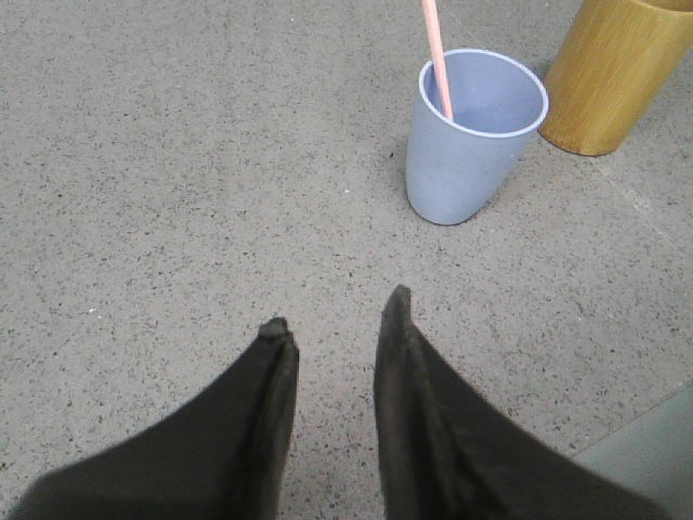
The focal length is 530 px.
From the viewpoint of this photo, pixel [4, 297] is 13.1 inches away.
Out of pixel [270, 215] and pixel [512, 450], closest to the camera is pixel [512, 450].
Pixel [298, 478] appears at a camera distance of 11.3 inches.
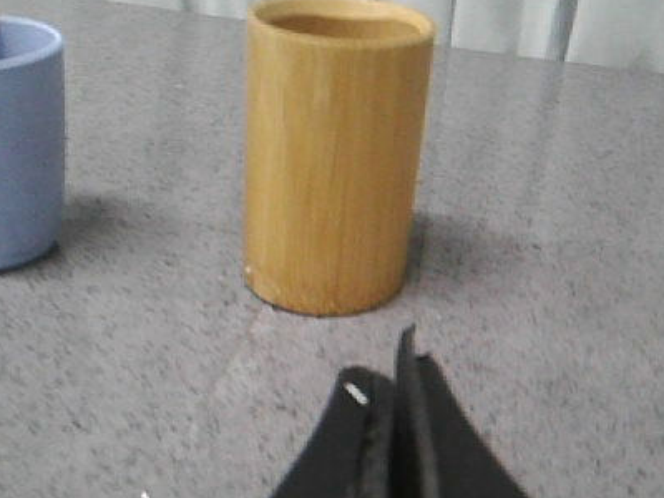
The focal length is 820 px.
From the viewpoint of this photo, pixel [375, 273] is 14.6 inches away.
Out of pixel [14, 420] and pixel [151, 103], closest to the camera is pixel [14, 420].
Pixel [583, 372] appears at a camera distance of 13.7 inches.
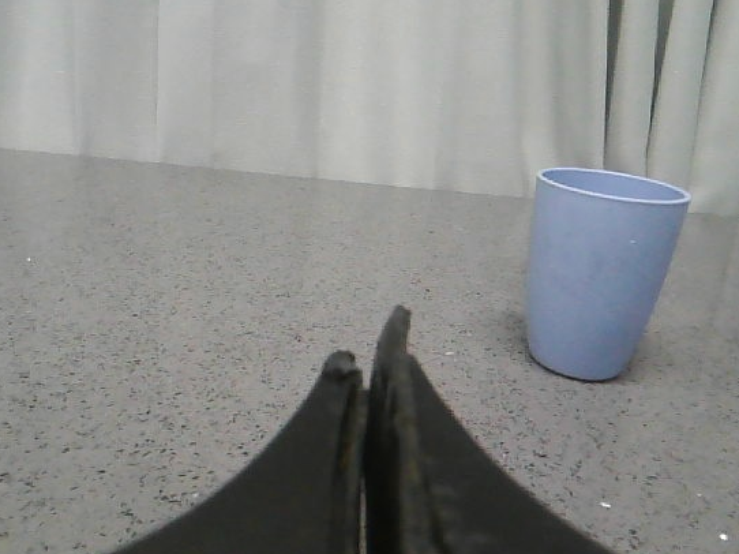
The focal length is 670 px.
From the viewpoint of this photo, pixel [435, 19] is 28.5 inches away.
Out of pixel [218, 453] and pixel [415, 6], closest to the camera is pixel [218, 453].
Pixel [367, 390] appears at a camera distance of 4.7 inches.
